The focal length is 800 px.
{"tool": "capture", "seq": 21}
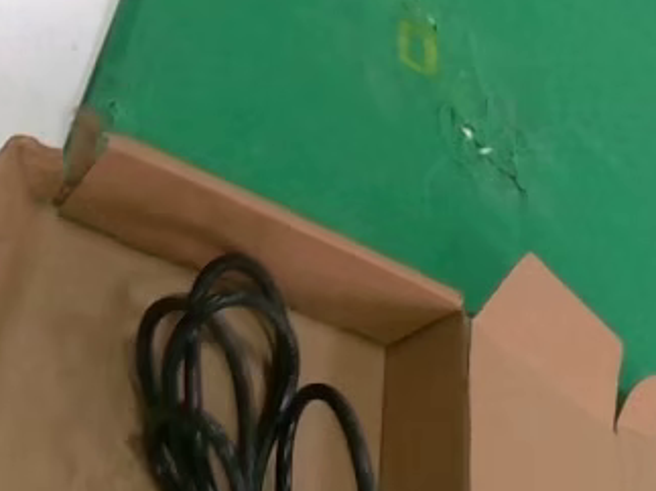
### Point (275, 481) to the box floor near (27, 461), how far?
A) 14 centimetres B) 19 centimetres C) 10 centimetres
C) 10 centimetres

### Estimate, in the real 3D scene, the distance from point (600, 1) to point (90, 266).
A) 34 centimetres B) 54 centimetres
B) 54 centimetres

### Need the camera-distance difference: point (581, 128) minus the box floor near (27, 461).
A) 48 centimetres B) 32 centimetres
B) 32 centimetres

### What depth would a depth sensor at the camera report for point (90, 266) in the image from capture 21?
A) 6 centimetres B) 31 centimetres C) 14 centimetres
B) 31 centimetres

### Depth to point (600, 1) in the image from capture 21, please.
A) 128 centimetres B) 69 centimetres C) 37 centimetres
B) 69 centimetres

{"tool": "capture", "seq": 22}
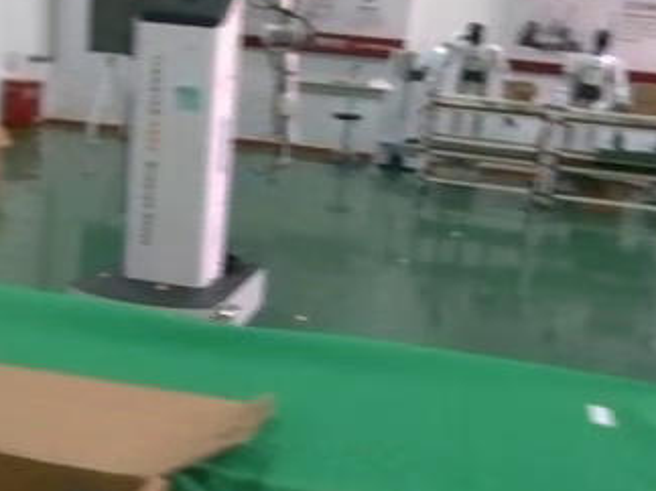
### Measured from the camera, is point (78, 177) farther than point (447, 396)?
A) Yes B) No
A) Yes

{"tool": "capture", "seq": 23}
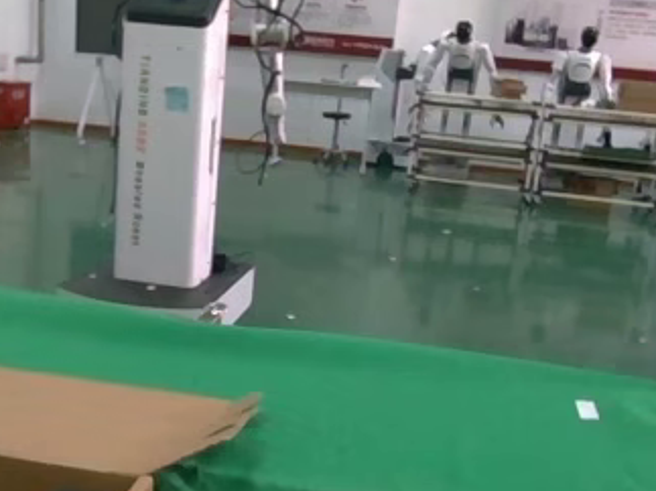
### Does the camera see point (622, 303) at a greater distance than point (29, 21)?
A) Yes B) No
B) No

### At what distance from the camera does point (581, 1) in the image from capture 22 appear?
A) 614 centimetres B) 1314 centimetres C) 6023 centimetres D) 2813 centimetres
A) 614 centimetres

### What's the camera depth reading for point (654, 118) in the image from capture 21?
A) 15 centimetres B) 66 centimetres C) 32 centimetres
B) 66 centimetres

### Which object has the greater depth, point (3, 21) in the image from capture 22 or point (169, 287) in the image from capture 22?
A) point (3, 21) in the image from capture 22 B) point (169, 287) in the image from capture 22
A) point (3, 21) in the image from capture 22

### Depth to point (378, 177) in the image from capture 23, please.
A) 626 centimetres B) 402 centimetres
A) 626 centimetres

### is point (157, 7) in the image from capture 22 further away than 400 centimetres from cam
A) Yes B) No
B) No

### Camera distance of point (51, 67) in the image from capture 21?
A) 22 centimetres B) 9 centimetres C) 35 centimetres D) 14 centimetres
C) 35 centimetres

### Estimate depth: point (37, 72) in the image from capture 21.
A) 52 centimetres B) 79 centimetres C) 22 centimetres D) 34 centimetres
D) 34 centimetres

